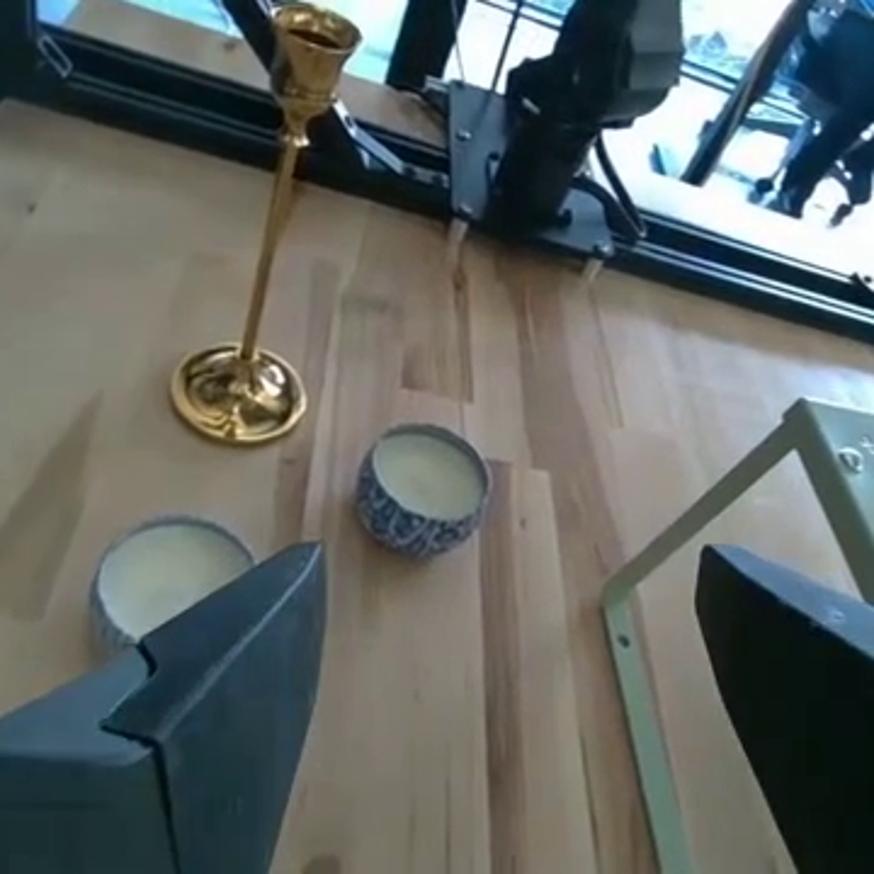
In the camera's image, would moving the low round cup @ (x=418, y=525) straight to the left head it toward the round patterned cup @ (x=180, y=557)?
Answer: yes
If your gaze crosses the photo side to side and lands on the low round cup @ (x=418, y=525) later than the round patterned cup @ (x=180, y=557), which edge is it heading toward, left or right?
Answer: right
